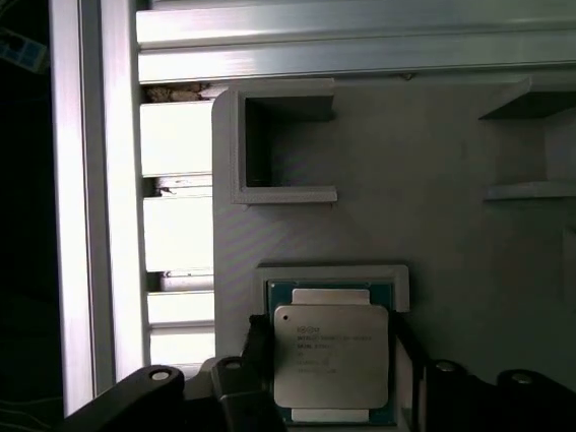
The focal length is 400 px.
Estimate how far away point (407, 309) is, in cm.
15.2
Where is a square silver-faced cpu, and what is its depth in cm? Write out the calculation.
Pixel: (332, 360)
Endpoints: (331, 305), (331, 408)
Apparent size = 408 - 305 = 103 px
Real size ≈ 3.8 cm
Distance from the camera = focal length * real size / apparent size = 400 * 3.8 / 103 = 14.8 cm
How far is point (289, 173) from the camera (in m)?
0.16
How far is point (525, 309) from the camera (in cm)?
15.9
